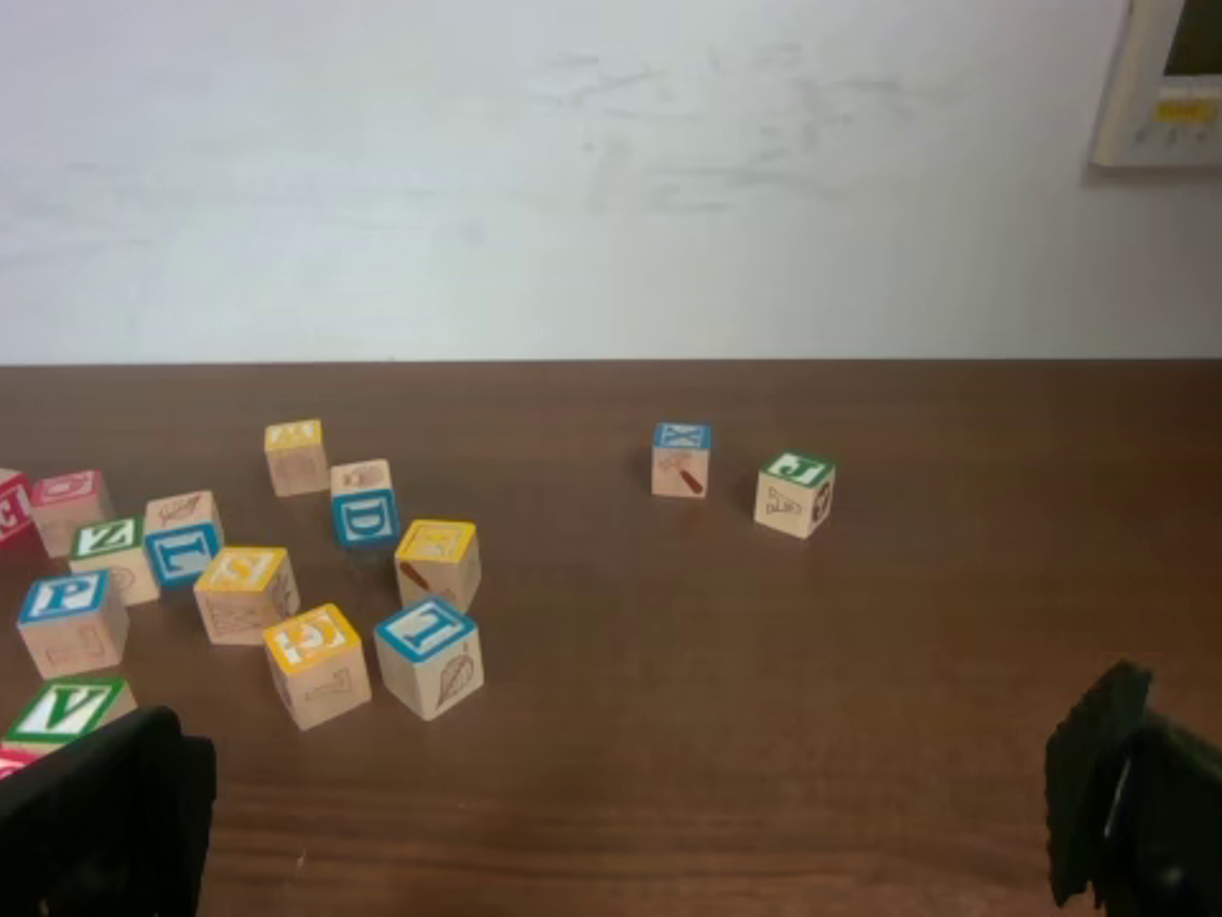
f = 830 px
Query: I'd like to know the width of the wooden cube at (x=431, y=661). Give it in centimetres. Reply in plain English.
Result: The physical width of the wooden cube at (x=431, y=661) comes out to 4.1 centimetres.
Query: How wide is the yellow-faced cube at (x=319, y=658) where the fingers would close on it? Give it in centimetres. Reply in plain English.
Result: The estimated width of the yellow-faced cube at (x=319, y=658) is 3.4 centimetres.
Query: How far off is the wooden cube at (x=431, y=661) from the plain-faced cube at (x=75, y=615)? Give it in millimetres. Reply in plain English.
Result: A string stretched from the plain-faced cube at (x=75, y=615) to the wooden cube at (x=431, y=661) would measure 154 millimetres.
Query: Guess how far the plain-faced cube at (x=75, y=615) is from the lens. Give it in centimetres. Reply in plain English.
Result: In this image, the depth of the plain-faced cube at (x=75, y=615) is roughly 33.6 centimetres.
